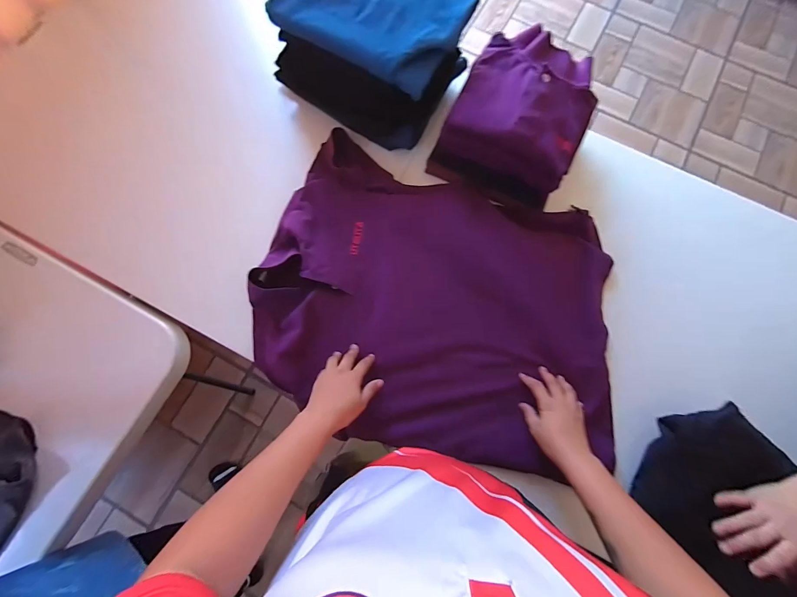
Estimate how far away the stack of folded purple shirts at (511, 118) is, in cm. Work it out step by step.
Edge pixels: (550, 34), (480, 189)
Actual size ~ 31.3 cm
Size in the image = sqrt((550 - 480)**2 + (189 - 34)**2) = 170 px
Focal length ~ 340 px
Depth = focal length * actual size / size in the image = 340 * 31.3 / 170 = 62.6 cm
